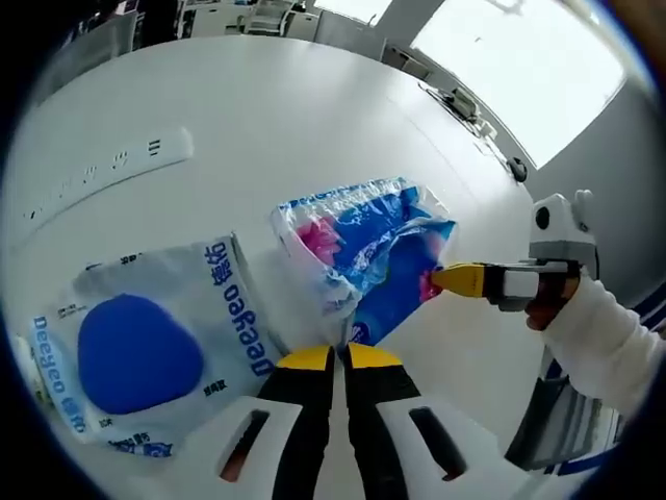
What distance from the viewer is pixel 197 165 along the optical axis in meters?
0.159

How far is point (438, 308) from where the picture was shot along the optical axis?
20.6 cm

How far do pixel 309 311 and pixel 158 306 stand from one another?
0.104m

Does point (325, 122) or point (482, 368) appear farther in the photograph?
point (325, 122)

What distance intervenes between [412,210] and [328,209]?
79mm

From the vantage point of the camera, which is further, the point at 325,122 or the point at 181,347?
the point at 325,122

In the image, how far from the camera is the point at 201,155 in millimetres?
165

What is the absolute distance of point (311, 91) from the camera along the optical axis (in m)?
0.301

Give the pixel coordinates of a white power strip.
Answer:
[104, 173]

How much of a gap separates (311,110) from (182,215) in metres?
0.229

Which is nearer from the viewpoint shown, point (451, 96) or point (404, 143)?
point (404, 143)

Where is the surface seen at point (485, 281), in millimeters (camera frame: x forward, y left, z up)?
(147, -116, -27)

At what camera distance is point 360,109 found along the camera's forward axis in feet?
1.089

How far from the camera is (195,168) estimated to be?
157 mm

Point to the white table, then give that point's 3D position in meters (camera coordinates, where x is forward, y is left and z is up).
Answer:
[260,115], at (0.222, 0.097, 0.162)

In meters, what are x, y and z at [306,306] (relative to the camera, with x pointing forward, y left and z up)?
(0.152, 0.024, -0.042)

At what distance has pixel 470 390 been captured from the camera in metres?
0.178

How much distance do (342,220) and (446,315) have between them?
162 millimetres

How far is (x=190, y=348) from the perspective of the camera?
0.098m
